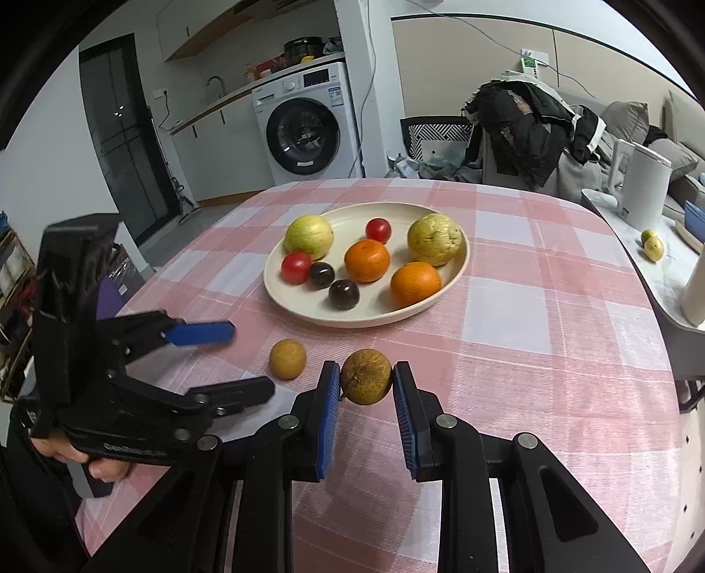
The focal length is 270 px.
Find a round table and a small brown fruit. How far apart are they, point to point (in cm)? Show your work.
Round table: at (550, 334), depth ≈ 17.8 cm
Small brown fruit: at (287, 358), depth ≈ 17.6 cm
Gap across the image ≈ 19.9 cm
Depth gap = 17.8 - 17.6 = 0.2 cm
Distance = √(gap across the image² + depth gap²) = √(19.9² + 0.2²) = 19.9 cm
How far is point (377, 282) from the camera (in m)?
0.247
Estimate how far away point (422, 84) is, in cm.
129.2
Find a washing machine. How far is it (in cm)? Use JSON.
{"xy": [304, 128], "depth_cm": 134.9}
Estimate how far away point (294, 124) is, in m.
1.318
